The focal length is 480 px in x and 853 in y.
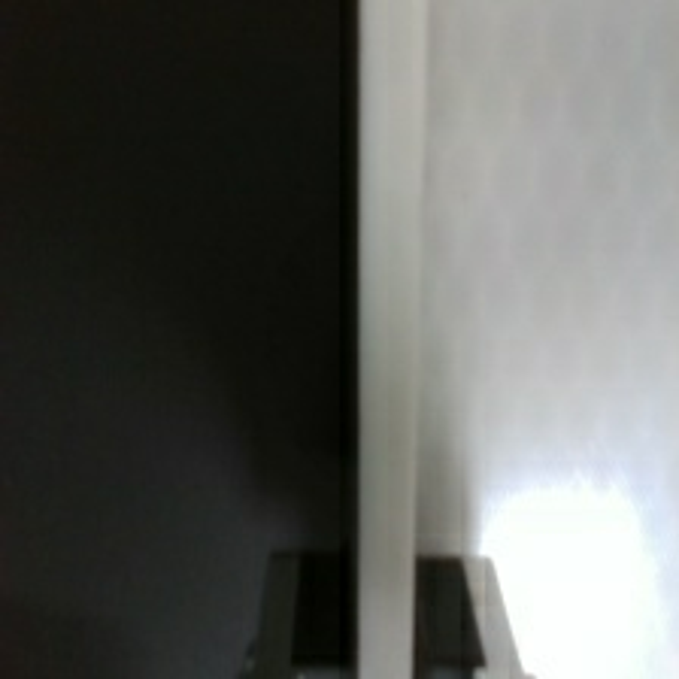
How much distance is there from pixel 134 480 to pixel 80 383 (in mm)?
16

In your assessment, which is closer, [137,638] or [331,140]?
[331,140]

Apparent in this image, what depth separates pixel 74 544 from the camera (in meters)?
0.105

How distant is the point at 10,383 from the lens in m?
0.099

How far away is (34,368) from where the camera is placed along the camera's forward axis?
9.8 centimetres

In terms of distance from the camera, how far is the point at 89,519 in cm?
10.4

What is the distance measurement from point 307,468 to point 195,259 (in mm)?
32

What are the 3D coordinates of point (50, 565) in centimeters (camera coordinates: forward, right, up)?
(10.6, -6.5, -2.9)

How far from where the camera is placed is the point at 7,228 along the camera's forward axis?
94 mm

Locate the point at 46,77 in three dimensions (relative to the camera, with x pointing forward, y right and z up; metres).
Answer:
(0.089, -0.055, 0.027)

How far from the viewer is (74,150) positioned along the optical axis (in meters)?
0.091

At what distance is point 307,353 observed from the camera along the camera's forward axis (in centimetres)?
9.4

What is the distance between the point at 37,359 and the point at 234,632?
5.2 cm

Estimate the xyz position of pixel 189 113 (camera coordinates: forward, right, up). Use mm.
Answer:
(88, -28, 23)

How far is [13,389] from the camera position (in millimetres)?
100

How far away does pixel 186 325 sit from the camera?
0.095 metres

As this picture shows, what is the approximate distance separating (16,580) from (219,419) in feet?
0.177
